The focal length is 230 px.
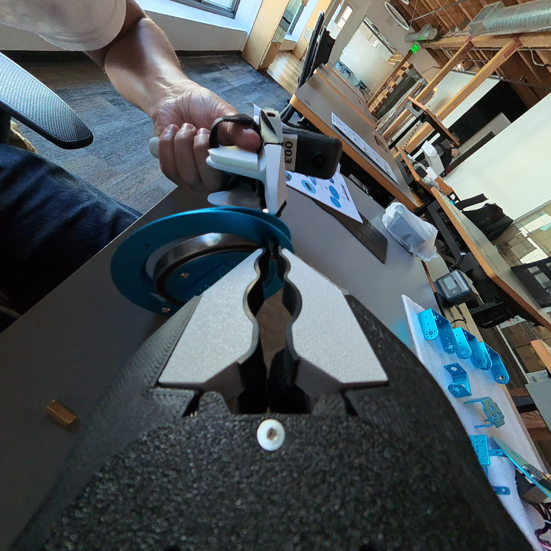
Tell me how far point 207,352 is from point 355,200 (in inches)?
25.82

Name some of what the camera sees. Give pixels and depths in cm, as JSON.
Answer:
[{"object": "grey table", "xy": [59, 343], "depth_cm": 14.8}]

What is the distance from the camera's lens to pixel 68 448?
0.414ft

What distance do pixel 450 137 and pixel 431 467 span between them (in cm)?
450.9

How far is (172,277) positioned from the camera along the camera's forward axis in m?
0.145

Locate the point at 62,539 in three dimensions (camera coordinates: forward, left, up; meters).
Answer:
(0.037, 0.034, -0.043)

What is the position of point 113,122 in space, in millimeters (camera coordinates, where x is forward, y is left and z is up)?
(1367, 960, 902)

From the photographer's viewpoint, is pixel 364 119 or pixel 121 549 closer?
pixel 121 549

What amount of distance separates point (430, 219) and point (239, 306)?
2842mm

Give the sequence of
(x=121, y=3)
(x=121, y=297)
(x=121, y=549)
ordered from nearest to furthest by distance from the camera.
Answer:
1. (x=121, y=549)
2. (x=121, y=297)
3. (x=121, y=3)

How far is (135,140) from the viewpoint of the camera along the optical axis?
4.554ft

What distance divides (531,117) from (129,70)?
800.9 cm

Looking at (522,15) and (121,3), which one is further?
(522,15)

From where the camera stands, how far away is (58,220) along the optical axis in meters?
0.356

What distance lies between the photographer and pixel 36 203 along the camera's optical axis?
1.135ft

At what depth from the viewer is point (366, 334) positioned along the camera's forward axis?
78 mm

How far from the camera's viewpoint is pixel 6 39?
1.130 metres

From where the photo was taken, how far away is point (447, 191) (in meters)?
2.780
